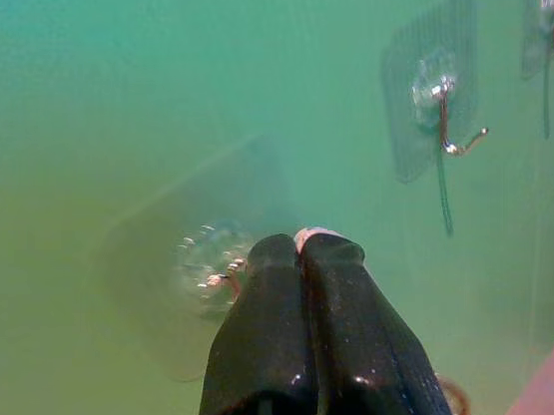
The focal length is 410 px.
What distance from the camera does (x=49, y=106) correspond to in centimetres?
9.8

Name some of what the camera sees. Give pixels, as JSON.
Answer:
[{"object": "key ring", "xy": [453, 399]}]

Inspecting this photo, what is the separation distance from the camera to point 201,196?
124 millimetres

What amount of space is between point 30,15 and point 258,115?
6.4 centimetres

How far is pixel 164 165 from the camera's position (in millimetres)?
116

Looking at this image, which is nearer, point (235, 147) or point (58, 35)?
point (58, 35)

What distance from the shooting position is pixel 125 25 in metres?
0.102

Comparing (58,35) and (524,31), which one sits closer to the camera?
(58,35)

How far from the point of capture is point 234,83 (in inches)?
4.80

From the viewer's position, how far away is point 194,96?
11.6cm

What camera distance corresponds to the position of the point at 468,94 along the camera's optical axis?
0.191m

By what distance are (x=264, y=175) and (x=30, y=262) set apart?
0.072 meters

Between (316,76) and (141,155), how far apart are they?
0.065 meters

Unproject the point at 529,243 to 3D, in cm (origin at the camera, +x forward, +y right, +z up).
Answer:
(29.6, 18.2, -2.6)

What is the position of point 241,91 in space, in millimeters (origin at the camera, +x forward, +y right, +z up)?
(124, -11, 35)

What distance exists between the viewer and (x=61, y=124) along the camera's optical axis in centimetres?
10.0

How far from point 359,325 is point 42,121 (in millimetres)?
88

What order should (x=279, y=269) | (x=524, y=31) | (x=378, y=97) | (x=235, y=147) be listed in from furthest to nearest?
(x=524, y=31) → (x=378, y=97) → (x=235, y=147) → (x=279, y=269)
